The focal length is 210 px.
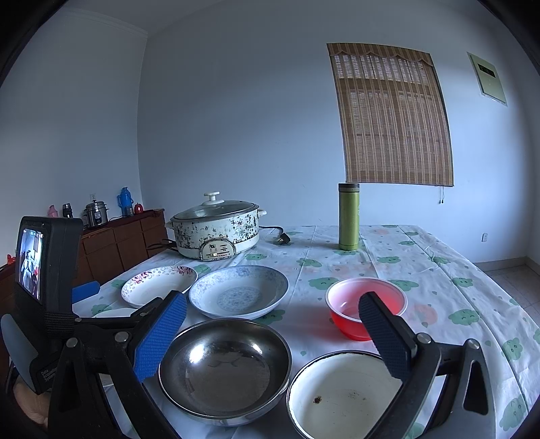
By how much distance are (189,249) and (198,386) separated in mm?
427

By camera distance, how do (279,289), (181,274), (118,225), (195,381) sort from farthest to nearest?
(118,225)
(181,274)
(279,289)
(195,381)

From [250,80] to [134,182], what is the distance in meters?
1.965

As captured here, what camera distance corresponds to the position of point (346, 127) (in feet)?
5.436

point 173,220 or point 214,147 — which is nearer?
point 173,220

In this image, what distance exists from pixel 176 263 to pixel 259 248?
0.828ft

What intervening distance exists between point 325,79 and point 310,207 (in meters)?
1.292

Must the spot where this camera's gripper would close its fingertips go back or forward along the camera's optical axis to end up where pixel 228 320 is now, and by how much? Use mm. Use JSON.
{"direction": "forward", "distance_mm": 86}

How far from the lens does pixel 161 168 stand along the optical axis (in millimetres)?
2260

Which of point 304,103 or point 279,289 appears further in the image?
point 304,103

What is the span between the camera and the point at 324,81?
1542 mm

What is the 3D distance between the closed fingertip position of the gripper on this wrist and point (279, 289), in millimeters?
247

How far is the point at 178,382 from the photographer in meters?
0.158

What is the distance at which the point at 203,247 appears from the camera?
0.533 metres

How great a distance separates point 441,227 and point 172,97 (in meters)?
3.428

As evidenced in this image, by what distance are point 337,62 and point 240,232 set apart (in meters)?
2.032

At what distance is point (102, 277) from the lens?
4.869 ft

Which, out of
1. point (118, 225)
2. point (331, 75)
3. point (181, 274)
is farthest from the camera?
point (118, 225)

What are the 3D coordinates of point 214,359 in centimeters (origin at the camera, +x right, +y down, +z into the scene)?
(-6.7, 14.9, 20.5)

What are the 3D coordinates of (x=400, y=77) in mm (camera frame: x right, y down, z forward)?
(1280, -1541, 1325)

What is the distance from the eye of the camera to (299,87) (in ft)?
5.312

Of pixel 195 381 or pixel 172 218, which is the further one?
pixel 172 218

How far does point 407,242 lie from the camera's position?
0.560 m

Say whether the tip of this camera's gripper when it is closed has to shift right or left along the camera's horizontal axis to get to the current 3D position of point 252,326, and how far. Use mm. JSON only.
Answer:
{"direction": "left", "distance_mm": 22}

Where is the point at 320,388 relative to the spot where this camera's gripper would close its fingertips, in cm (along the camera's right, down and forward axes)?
(4.8, 12.3, 3.4)

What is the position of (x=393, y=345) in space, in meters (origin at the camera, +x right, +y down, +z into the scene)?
(0.051, 0.047, 0.066)

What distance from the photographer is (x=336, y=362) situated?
0.167m
